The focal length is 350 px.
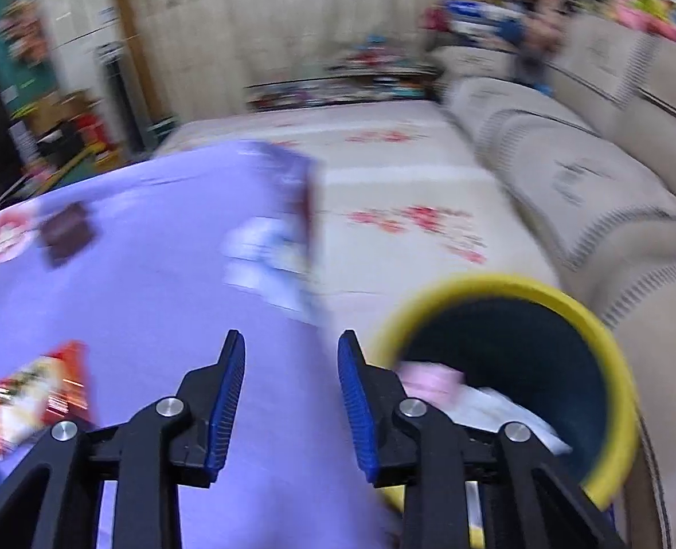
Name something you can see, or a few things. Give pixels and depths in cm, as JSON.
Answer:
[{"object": "brown wrapper", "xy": [66, 232], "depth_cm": 29.2}, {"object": "red wrapper", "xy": [35, 395], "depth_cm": 17.0}, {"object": "pink scrap", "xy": [430, 378], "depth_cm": 28.3}, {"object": "purple flowered table", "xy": [155, 292], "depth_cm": 25.5}, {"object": "yellow-rimmed dark bin", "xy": [511, 372], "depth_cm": 33.5}, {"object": "pale flowered mat", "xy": [396, 177], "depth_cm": 138.4}]

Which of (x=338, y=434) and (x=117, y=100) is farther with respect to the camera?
(x=117, y=100)

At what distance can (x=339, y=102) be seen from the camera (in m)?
2.172

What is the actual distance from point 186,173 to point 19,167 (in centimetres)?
196.8

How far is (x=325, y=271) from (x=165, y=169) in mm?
676

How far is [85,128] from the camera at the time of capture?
1.714 metres

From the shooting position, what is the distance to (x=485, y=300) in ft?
1.013

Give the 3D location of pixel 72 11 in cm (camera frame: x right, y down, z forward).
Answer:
(-174.4, -180.8, 136.1)

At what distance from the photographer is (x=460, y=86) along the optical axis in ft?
5.132

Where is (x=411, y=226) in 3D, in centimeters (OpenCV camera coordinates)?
(24.9, -15.9, 115.4)

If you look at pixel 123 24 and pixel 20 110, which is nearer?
pixel 20 110

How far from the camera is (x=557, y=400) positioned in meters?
0.285

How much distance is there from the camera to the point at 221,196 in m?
0.341

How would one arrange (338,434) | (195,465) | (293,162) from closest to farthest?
(195,465) < (338,434) < (293,162)

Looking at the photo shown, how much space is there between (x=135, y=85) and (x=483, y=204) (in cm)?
238.9

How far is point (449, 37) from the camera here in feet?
5.647

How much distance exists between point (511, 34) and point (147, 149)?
2.556 m

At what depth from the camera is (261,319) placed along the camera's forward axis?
23.4 cm
